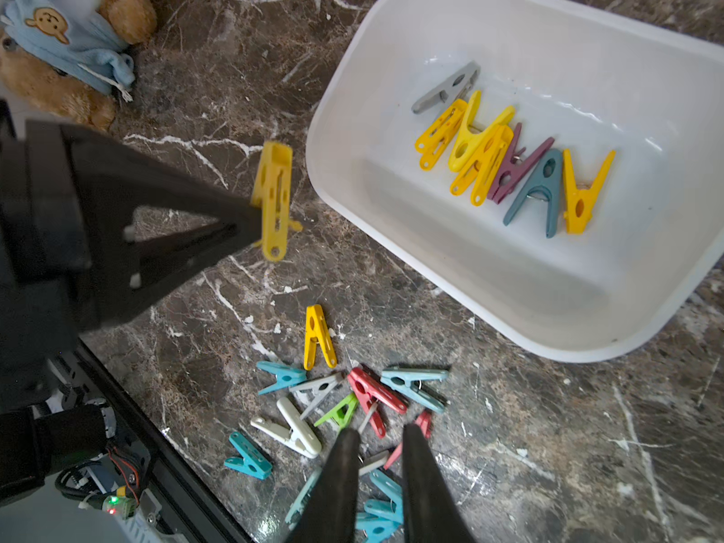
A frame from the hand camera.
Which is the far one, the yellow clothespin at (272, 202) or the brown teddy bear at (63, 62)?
brown teddy bear
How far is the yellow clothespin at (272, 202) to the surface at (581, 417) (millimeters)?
238
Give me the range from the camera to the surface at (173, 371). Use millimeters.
381
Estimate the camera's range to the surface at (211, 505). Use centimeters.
34.1
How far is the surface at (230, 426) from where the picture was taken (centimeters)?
33.8
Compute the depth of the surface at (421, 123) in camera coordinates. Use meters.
0.259
